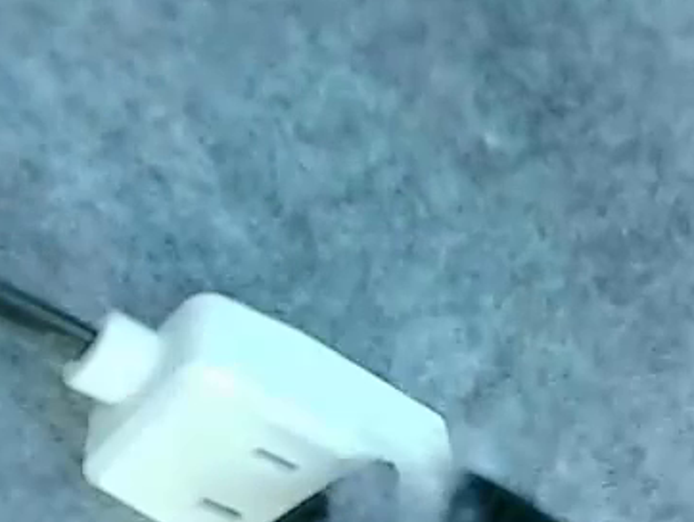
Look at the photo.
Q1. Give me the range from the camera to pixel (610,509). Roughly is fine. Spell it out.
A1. fourteen centimetres

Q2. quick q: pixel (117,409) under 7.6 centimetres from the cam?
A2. no

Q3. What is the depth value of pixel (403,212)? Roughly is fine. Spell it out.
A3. twelve centimetres

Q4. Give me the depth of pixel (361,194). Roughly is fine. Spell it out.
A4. twelve centimetres

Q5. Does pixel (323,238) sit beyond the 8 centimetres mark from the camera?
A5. yes

